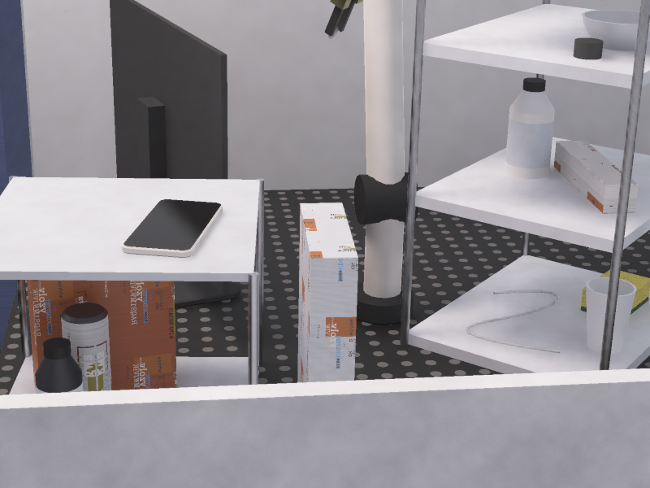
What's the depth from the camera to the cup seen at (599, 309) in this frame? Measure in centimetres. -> 160
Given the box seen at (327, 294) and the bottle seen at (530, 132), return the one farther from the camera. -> bottle
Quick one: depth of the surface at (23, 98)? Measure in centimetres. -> 290
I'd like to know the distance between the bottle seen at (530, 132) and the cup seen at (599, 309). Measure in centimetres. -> 26
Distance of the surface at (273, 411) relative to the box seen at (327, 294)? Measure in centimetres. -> 43
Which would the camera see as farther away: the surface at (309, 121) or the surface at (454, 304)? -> surface at (309, 121)
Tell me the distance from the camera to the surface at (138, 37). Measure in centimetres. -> 183
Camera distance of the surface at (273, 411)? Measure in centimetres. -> 86
